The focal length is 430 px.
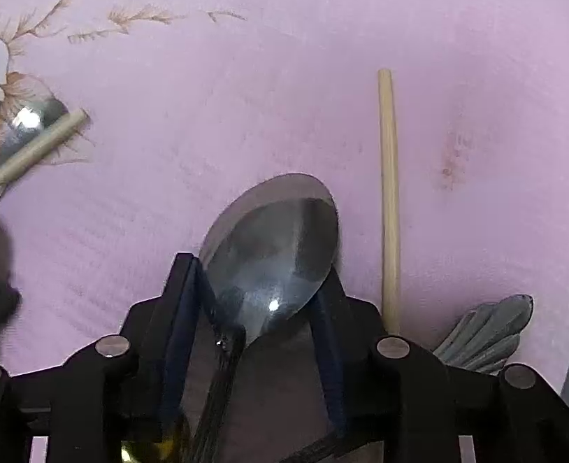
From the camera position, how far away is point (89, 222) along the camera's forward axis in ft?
0.41

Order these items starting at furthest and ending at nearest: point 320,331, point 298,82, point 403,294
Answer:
point 298,82 → point 403,294 → point 320,331

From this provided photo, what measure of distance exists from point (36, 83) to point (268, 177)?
10.1cm

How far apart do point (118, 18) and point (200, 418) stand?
0.15m

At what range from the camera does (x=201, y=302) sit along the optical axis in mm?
112

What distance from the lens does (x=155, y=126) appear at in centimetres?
13.8

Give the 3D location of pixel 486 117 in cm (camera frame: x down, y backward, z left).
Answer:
(-3.8, -14.1, -7.5)

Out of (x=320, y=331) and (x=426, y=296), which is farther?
(x=426, y=296)

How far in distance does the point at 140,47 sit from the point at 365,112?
0.09 metres

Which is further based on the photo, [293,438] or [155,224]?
[155,224]

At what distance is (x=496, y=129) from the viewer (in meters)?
0.14

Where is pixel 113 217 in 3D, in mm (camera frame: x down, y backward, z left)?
(-3, -127, 53)

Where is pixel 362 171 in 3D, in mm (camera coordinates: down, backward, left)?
(-18, -133, -25)

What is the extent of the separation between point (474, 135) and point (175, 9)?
127 millimetres

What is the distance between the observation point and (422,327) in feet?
0.38

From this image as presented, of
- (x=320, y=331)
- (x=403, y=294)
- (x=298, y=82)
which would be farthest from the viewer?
(x=298, y=82)

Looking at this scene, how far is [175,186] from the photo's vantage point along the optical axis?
131 mm

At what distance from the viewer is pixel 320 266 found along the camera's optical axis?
0.11 m

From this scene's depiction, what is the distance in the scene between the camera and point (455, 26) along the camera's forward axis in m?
0.16

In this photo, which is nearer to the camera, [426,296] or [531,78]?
[426,296]

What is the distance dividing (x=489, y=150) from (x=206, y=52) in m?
0.11

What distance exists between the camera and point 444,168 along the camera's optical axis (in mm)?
133

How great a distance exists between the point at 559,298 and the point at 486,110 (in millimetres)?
73
